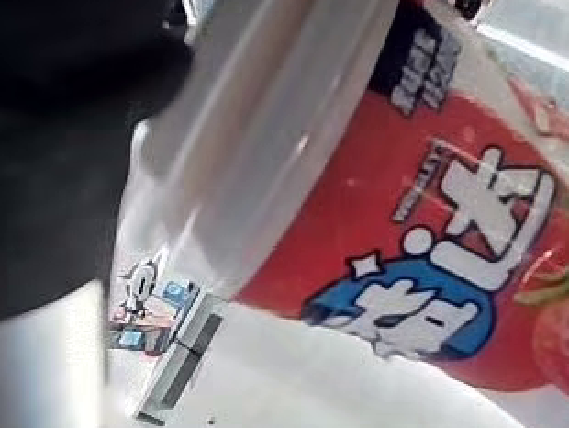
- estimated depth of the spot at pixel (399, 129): 9 cm
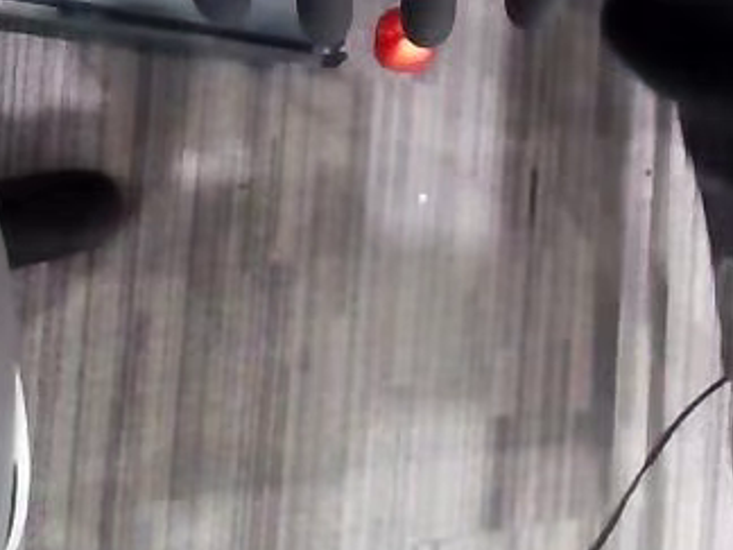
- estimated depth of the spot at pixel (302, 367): 68 cm
